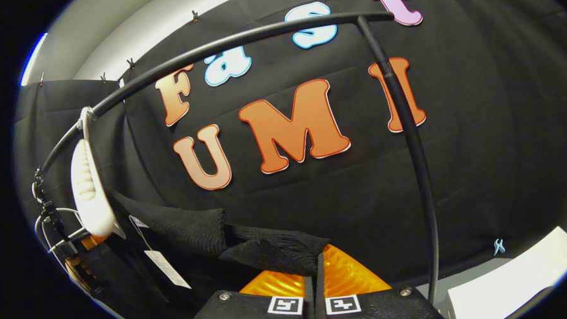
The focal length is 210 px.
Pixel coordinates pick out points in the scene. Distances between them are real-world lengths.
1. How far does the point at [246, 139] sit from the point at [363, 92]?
52.4 cm.
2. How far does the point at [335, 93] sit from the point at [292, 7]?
53.9 cm.
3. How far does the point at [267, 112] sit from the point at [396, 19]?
75.1 cm.
